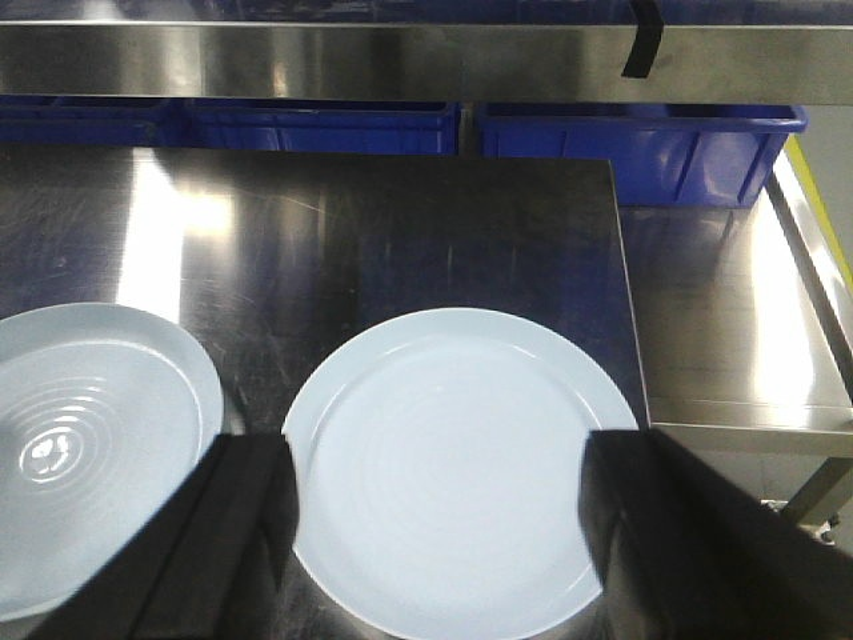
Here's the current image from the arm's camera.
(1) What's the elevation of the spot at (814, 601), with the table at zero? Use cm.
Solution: 24.6 centimeters
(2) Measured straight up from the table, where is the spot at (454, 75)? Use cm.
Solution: 6.8 centimeters
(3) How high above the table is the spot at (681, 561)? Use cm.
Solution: 23.5 centimeters
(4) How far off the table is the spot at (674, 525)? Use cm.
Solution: 23.2 centimeters
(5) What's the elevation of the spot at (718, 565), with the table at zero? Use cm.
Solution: 23.4 centimeters
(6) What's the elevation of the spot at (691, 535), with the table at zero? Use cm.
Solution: 23.2 centimeters
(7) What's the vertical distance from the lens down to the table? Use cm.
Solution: 31.9 centimeters
